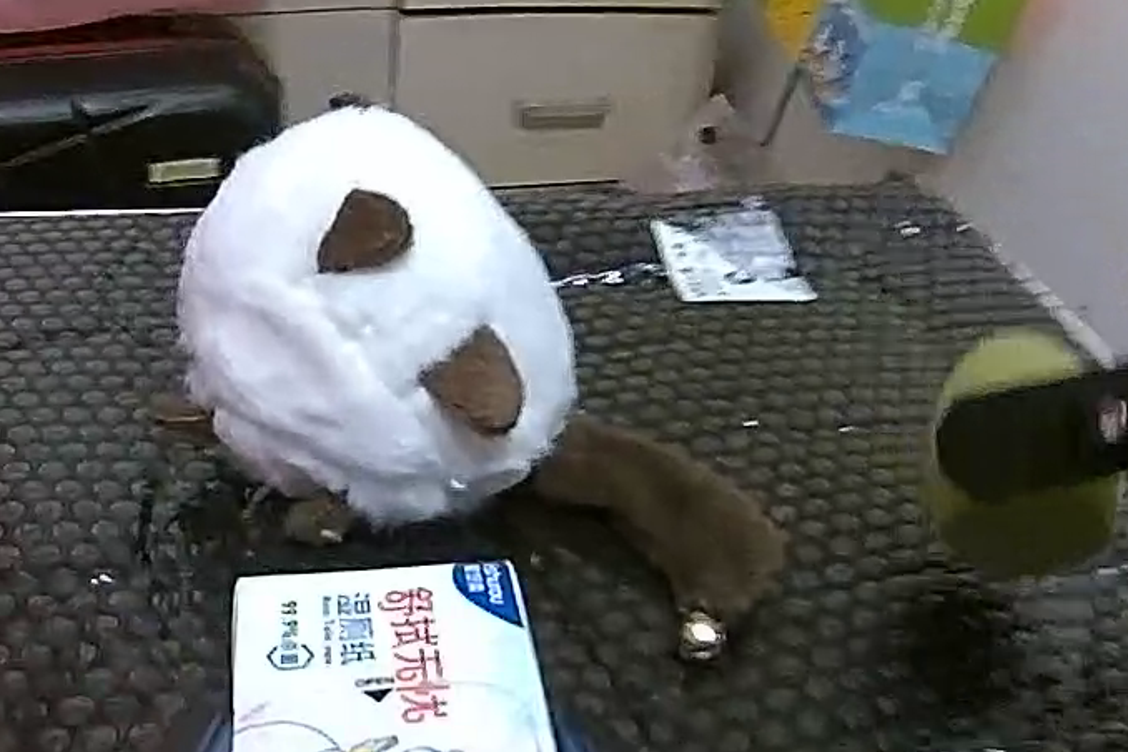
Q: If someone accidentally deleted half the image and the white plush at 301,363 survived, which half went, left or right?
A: Right
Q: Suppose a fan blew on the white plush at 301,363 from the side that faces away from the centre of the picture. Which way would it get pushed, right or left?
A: Right
